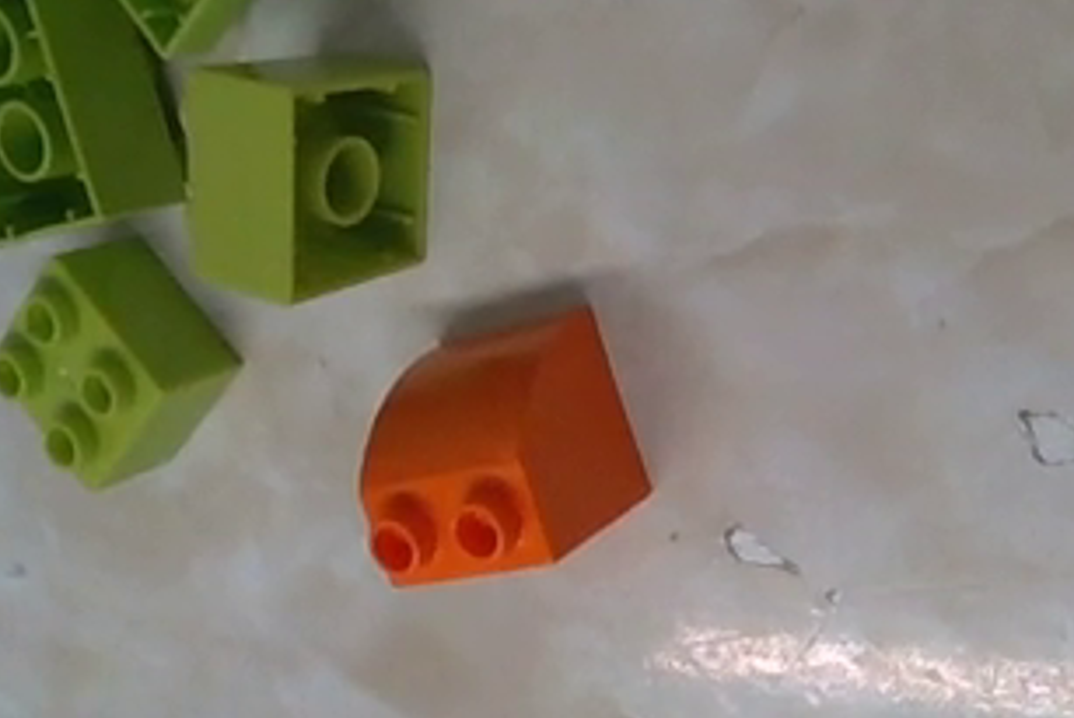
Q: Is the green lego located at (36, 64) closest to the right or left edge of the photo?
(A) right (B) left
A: (B)
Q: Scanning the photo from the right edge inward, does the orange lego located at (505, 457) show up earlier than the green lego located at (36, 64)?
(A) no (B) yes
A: (B)
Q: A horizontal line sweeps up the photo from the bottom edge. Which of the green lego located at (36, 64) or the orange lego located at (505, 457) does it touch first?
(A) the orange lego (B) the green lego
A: (A)
